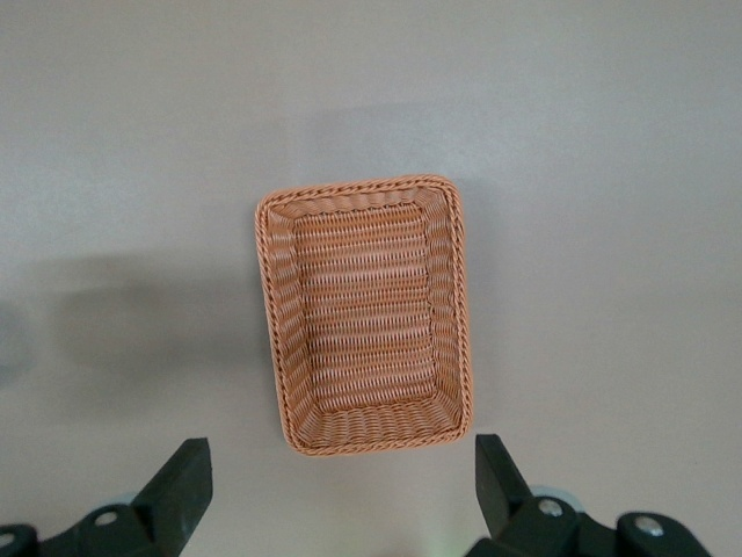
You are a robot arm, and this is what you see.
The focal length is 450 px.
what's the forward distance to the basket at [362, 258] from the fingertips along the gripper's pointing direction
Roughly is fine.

44 centimeters

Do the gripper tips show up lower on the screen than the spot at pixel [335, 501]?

no

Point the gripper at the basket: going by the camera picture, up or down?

up

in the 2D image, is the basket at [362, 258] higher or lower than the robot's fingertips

higher

